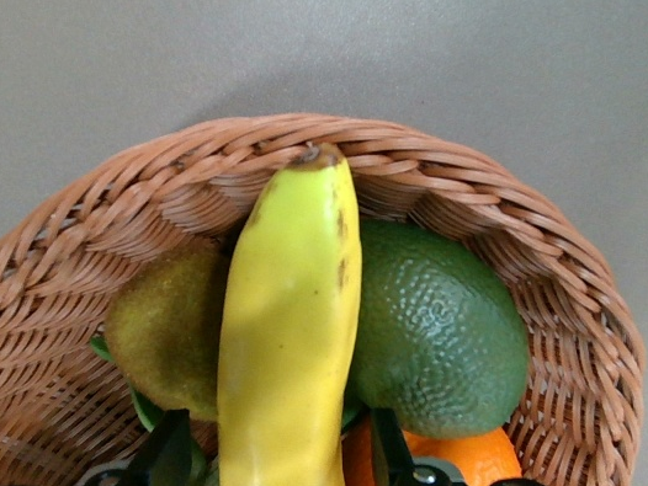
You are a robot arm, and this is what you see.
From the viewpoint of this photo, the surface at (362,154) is 0.134 meters away.
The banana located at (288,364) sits 0.126 meters from the camera.
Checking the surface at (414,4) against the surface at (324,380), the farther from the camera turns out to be the surface at (414,4).
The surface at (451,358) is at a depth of 0.147 meters.
